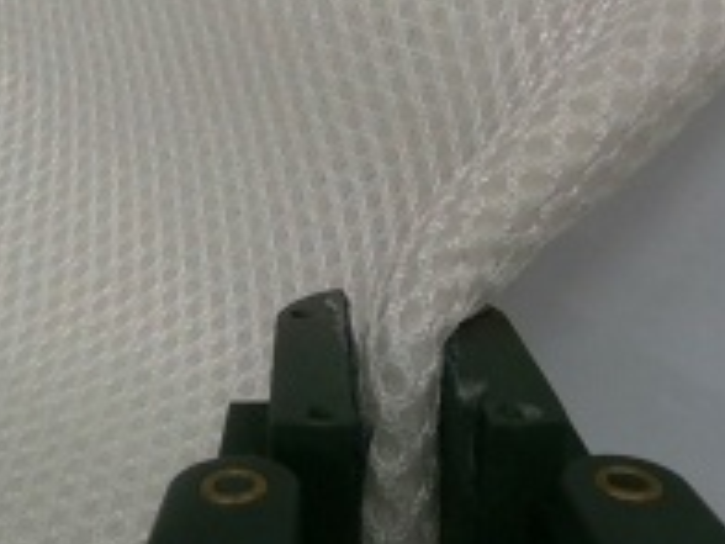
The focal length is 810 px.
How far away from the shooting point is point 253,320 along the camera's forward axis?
13.3cm

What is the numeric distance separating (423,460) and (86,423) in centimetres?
6.2

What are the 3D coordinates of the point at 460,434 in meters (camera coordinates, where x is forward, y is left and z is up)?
(0.081, -0.010, -0.017)

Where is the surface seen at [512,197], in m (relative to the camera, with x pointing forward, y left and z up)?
(0.104, -0.019, 0.009)

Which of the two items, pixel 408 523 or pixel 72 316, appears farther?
pixel 72 316

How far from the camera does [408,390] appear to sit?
0.09m

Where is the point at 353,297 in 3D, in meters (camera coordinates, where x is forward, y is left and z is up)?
(0.128, 0.002, -0.004)

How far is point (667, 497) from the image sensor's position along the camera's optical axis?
70 mm

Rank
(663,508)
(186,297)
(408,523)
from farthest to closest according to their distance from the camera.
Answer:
1. (186,297)
2. (408,523)
3. (663,508)

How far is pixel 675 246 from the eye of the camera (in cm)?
13.5

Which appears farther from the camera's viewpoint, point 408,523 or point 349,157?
point 349,157

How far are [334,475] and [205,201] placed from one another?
0.284 ft

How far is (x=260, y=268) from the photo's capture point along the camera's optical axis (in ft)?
0.46

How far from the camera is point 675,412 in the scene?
0.12 meters

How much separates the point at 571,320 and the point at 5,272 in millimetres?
106

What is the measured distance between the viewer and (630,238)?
0.455 ft

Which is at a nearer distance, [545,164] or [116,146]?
[545,164]

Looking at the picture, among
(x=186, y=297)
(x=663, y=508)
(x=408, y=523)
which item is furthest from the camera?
(x=186, y=297)

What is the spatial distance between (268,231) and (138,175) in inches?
1.39

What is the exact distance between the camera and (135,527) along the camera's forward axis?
0.11 meters

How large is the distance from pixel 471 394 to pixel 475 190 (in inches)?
1.35

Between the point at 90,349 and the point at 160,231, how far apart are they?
0.03 meters

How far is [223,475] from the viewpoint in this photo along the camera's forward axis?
0.07m
